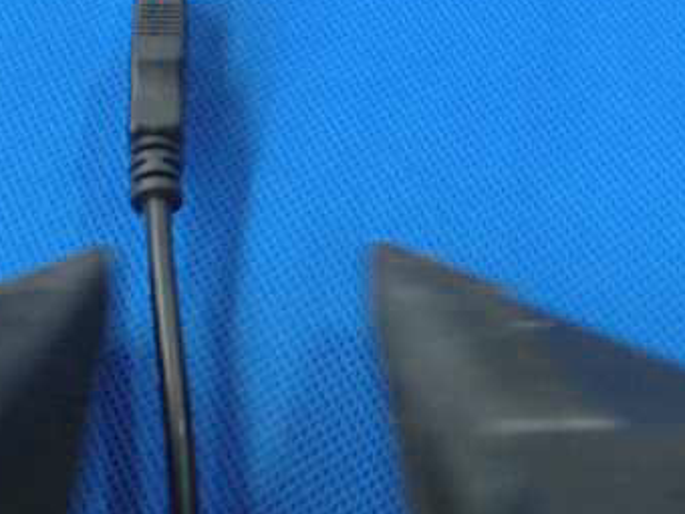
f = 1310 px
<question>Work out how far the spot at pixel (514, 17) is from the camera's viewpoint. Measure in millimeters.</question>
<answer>The spot at pixel (514, 17) sits about 205 millimeters away.</answer>
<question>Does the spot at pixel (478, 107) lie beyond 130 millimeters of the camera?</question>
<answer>Yes.</answer>
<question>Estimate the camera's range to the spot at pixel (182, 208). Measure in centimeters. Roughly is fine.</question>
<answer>18 centimeters, roughly.</answer>
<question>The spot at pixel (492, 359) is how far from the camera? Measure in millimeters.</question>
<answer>That's 111 millimeters.</answer>
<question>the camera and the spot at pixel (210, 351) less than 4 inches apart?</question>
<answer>No.</answer>
